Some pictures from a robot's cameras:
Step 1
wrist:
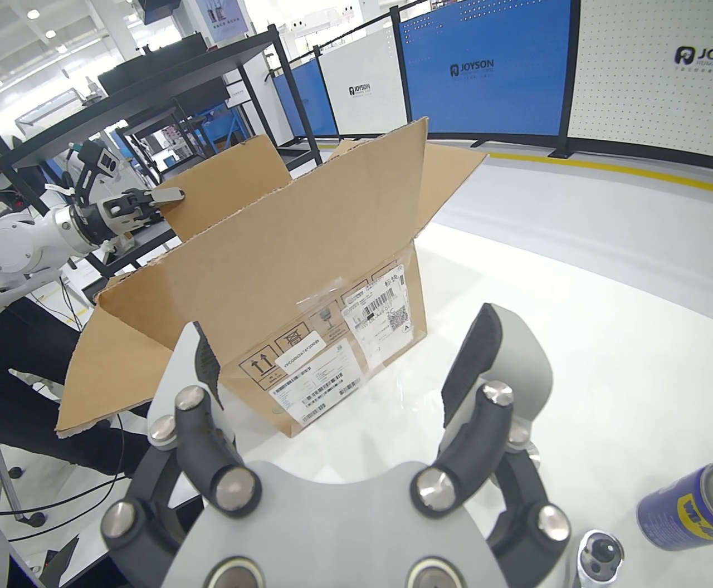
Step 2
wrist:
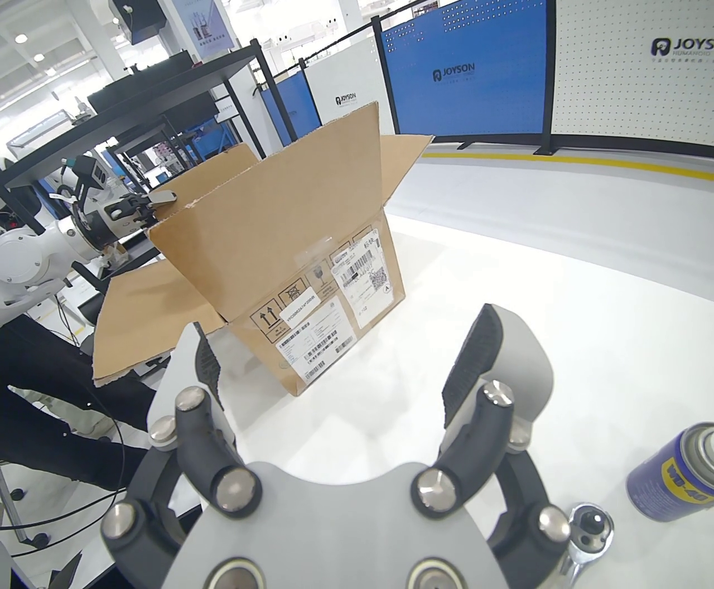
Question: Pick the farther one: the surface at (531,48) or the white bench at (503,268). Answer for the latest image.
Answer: The surface at (531,48).

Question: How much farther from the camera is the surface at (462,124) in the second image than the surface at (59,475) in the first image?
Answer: 1102 millimeters.

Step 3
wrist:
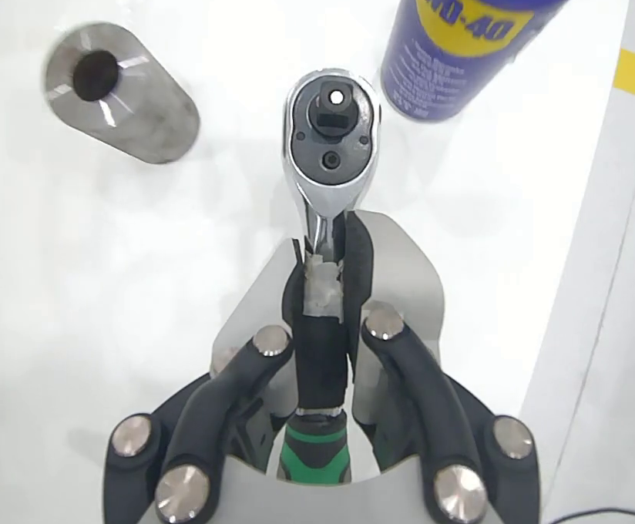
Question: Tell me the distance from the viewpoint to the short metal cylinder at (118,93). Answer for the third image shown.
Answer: 123 millimeters.

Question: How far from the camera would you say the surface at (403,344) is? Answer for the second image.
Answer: 378 millimeters.

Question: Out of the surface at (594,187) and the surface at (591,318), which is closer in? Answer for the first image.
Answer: The surface at (591,318).

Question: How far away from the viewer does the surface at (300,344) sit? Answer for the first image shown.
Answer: 265 millimeters.

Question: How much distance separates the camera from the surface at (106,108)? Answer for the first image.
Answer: 598 millimeters.

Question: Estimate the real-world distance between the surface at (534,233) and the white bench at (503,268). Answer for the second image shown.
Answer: 1240 millimeters.

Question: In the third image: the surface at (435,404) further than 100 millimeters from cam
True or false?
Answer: False.

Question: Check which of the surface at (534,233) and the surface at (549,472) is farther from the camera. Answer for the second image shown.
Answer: The surface at (534,233).

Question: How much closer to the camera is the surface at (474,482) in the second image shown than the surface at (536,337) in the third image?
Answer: 110 millimeters.

